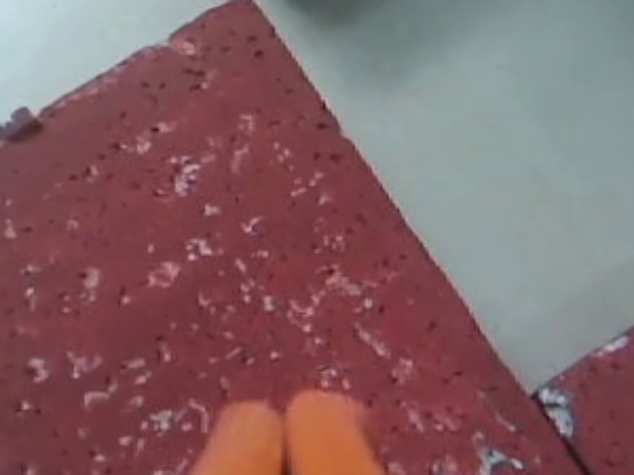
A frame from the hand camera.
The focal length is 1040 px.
The depth of pixel (30,127) is 24 cm.
Between pixel (30,127) and pixel (282,260), the distance is 7 cm.
Measured point to point, pixel (168,239) and pixel (203,70) are 4 cm apart.
